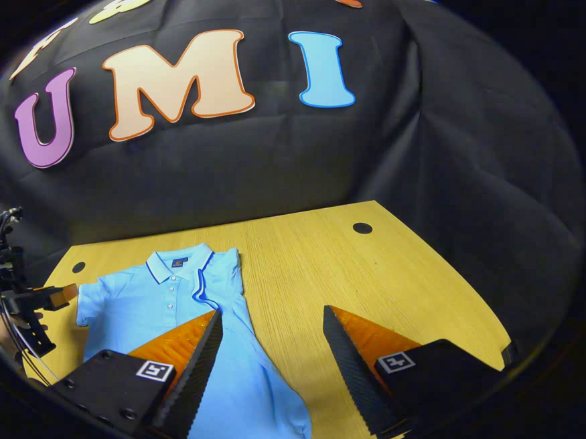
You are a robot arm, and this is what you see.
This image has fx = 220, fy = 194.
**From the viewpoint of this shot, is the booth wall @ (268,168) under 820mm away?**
yes

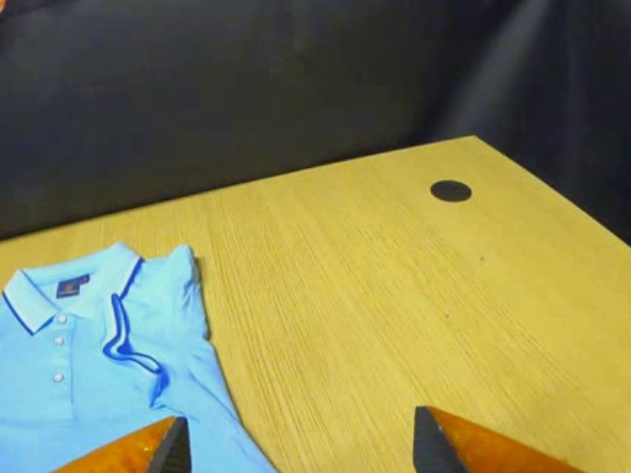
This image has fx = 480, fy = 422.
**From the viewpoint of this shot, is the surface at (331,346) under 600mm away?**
yes

